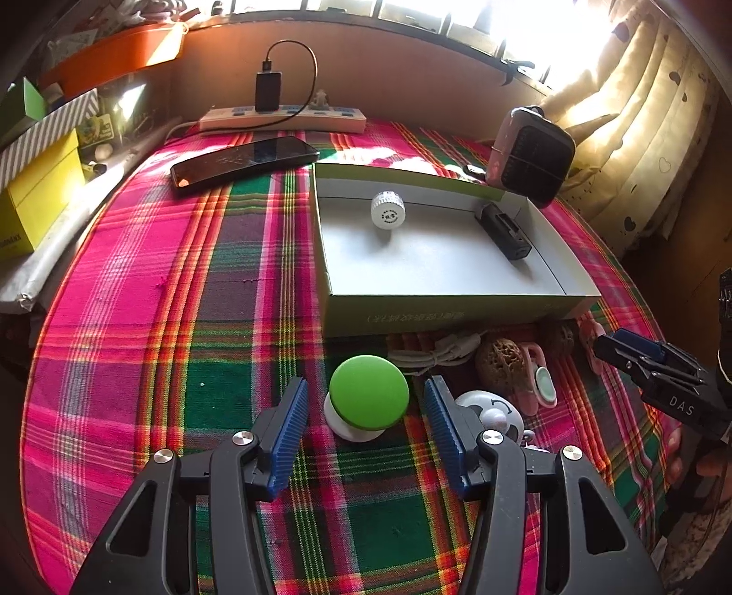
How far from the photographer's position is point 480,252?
9.25 inches

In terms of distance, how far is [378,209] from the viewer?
20.7 centimetres

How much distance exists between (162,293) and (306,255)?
104 millimetres

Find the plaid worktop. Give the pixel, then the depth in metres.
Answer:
[183,320], 0.142 metres

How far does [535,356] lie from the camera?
0.16 m

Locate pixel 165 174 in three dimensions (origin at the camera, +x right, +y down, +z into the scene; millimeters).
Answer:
(-225, -154, 230)

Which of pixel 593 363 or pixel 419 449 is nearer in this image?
pixel 419 449

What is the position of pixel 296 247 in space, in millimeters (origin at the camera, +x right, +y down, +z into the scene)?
(-50, -46, 194)

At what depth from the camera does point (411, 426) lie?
136mm

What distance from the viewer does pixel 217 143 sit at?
29.2 cm

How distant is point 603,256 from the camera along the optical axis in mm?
338

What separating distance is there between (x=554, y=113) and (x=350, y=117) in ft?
1.55

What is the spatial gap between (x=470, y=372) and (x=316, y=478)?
0.11 meters

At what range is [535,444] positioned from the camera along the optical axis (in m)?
0.14

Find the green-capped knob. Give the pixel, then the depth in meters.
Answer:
(368, 393), 0.111 meters

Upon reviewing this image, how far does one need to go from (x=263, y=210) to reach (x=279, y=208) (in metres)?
0.01

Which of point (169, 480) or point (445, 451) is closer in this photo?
point (169, 480)

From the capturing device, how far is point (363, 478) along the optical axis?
0.379ft
